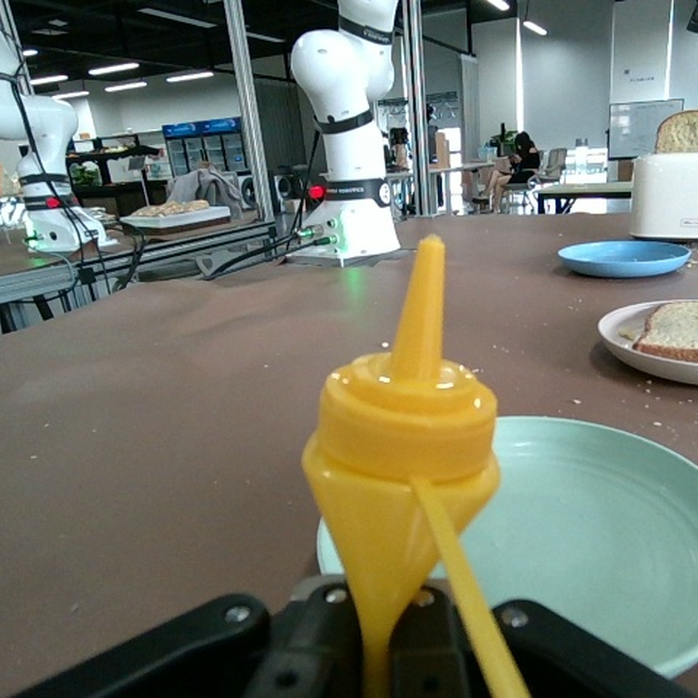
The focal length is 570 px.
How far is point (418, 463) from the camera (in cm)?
10.2
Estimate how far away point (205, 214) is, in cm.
193.2
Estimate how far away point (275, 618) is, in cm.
11.8
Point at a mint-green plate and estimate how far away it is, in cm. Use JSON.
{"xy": [602, 527], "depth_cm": 28.7}
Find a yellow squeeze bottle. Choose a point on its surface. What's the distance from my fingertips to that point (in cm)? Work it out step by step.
Where the fingertips would meet: at (397, 556), depth ≈ 16.4 cm
Yellow squeeze bottle: at (399, 458), depth ≈ 10.1 cm
Forward = object depth - fingertip depth = 10.1 - 16.4 = -6.3 cm
Right of the fingertips ≈ 0.5 cm
Down from the fingertips ≈ -4.1 cm
Total distance = √(forward² + right² + down²) = √((-6.3)² + 0.5² + (-4.1)²) = 7.5 cm
